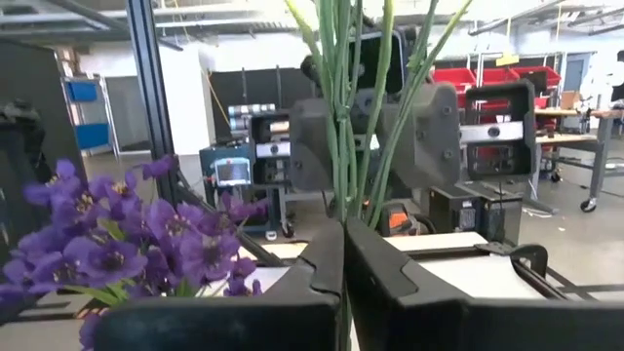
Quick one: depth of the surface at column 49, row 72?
2.44 metres
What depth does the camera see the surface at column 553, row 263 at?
2.24 metres
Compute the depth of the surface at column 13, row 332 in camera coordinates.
1.89 metres
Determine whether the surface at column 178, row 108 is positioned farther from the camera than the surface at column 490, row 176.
yep
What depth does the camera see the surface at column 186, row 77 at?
4.15 metres
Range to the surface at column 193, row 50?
4.17 metres
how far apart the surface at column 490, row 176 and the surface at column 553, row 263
2.68 metres
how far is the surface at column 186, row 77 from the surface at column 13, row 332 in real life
3.20 metres
